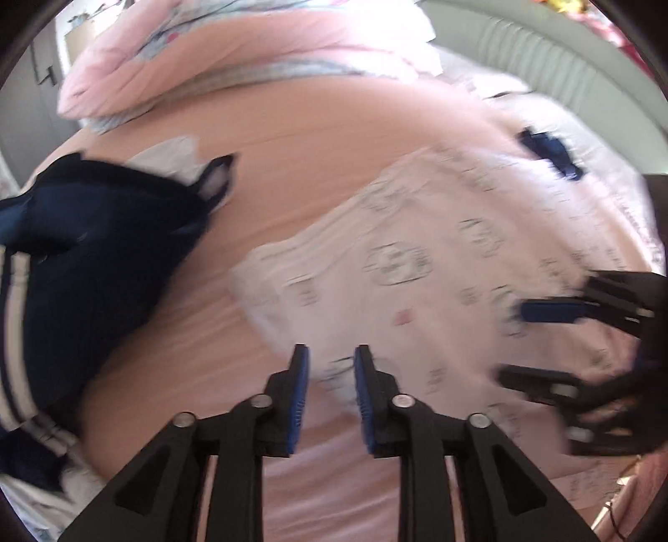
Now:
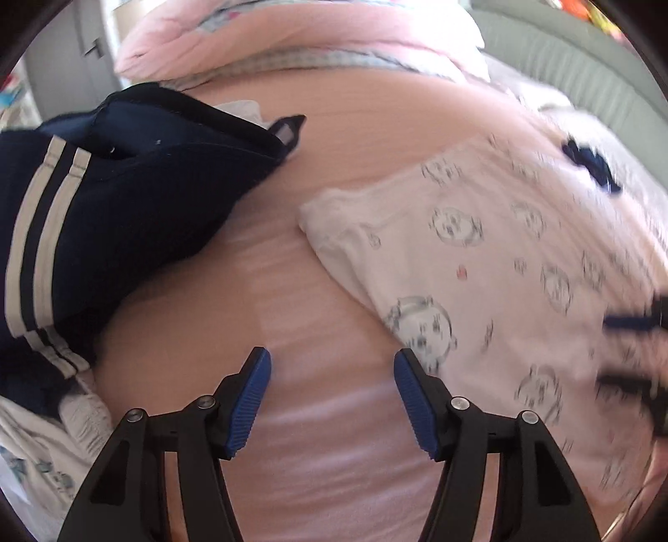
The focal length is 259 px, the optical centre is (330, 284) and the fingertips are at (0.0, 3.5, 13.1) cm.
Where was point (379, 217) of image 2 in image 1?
[314, 269]
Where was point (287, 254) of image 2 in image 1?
[226, 321]
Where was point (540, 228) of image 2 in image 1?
[492, 244]
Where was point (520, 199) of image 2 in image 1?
[470, 212]
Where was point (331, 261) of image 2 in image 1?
[268, 326]
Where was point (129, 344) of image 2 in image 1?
[104, 416]
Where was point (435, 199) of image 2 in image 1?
[376, 232]
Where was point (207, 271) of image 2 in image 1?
[156, 342]
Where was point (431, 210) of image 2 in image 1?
[372, 247]
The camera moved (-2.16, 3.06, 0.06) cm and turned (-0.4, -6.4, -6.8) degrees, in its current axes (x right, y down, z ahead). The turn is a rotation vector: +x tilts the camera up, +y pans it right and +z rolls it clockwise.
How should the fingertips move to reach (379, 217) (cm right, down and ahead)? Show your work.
Same point in image 1: (314, 269)
Lens distortion: small
With the camera's turn undone = (314, 269) rotated by (0.4, 6.4, 6.8) degrees = (345, 267)
Disparity in y = 267 − 217 = 50 px
Pixels from centre = 267 − 284 = -17 px
Depth = (focal length × move down − pixels from centre × move ahead) ÷ disparity = (259 × 3.06 − (-17) × 0.06) ÷ 50 = (792.54 − (-1.02)) ÷ 50 = 793.56 ÷ 50 = 15.9 cm
Right of the camera ≈ 3.1 cm
Down from the camera ≈ -4.3 cm
Offset = (right, down, depth) − fingertips = (3.1, -4.3, 15.9) − (0.0, 3.5, 13.1) = (3.1, -7.8, 2.8) cm
Between the fingers? no
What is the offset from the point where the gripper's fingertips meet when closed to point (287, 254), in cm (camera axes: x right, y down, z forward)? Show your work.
Same point in image 1: (226, 321)
Lens distortion: small
With the camera's turn undone = (226, 321) rotated by (0.4, 6.4, 6.8) degrees = (255, 307)
Disparity in y = 307 − 254 = 53 px
Pixels from centre = 307 − 284 = 23 px
Depth = (focal length × move down − pixels from centre × move ahead) ÷ disparity = (259 × 3.06 − 23 × 0.06) ÷ 53 = (792.54 − 1.38) ÷ 53 = 791.16 ÷ 53 = 14.9 cm
Right of the camera = (x − centre x) × depth ÷ focal length = (287 − 330) × 14.9 ÷ 259 = -2.5 cm
Down from the camera = (y − centre y) × depth ÷ focal length = (254 − 284) × 14.9 ÷ 259 = -1.7 cm
Offset = (right, down, depth) − fingertips = (-2.5, -1.7, 14.9) − (0.0, 3.5, 13.1) = (-2.5, -5.2, 1.8) cm
Between the fingers? no
